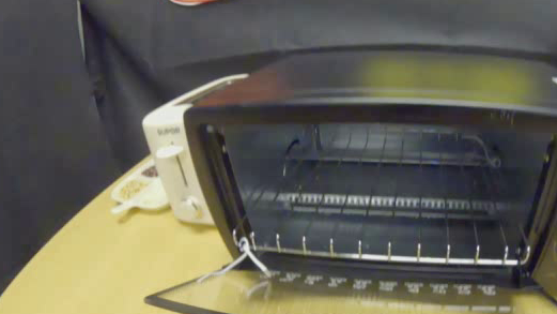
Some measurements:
**Let me know the depth of the spot at pixel (163, 95). Report lengths in inches. Leave out the unit.**
30.2

**Give me the depth of the spot at pixel (130, 182). Report lengths in inches. Leave out the unit.**
21.7

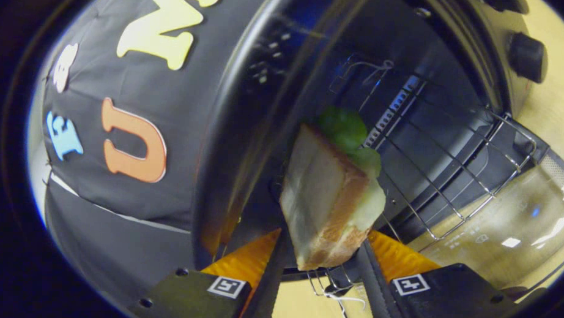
**Let me know the depth of the spot at pixel (169, 167). Report lengths in inches. Leave out the unit.**
22.0

**Give me the depth of the spot at pixel (175, 127). Report lengths in inches. Leave out the unit.**
19.7

